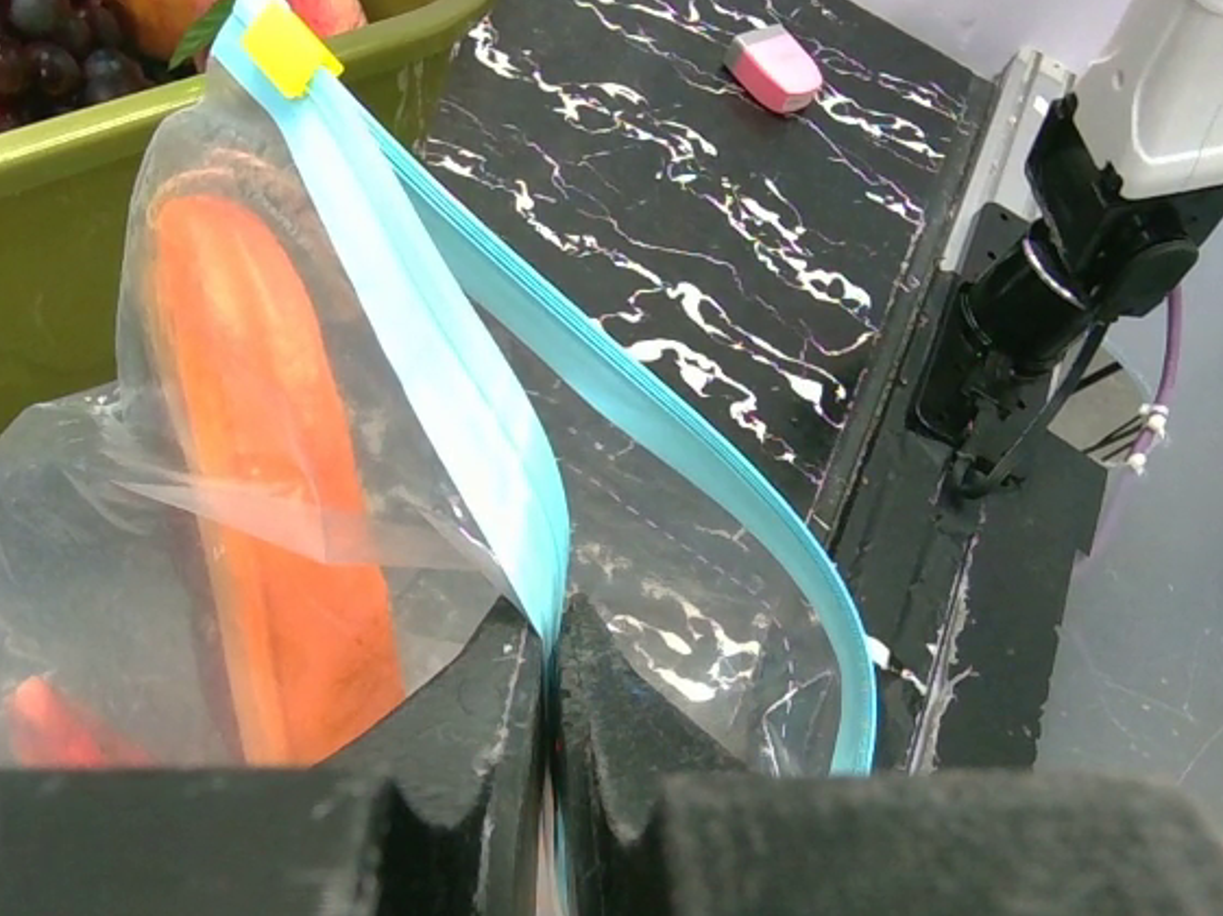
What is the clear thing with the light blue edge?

A plastic zip bag

Any idea how wide the pink block at pixel (x=777, y=66) is in centimetres? Number only.

6.0

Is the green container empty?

No, there's fruit in it.

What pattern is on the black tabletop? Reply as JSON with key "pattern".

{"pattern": "white marble-like veins"}

